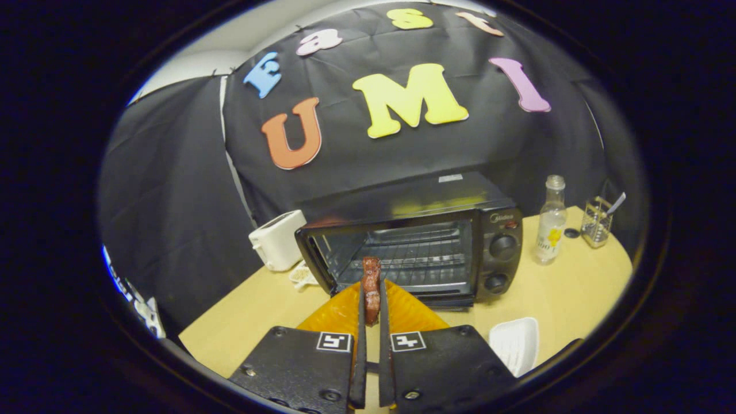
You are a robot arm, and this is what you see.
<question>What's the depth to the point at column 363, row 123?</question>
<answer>22.5 inches</answer>
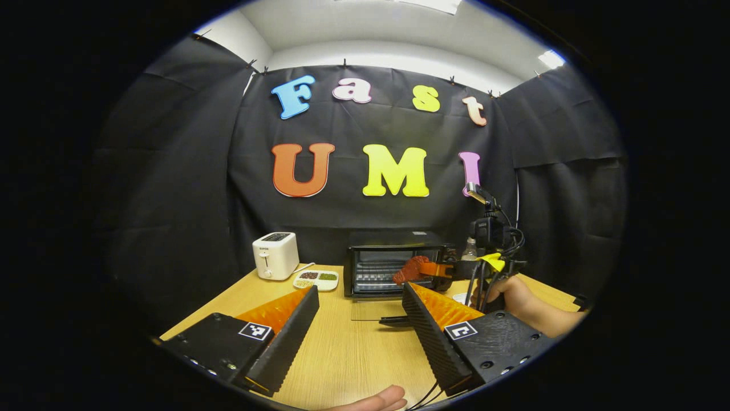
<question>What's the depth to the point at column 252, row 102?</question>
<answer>27.5 inches</answer>
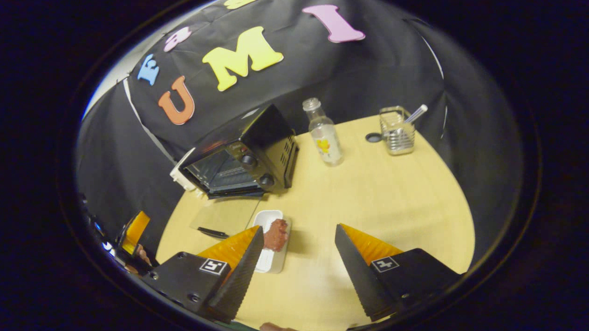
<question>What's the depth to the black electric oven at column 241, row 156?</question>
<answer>12.4 inches</answer>
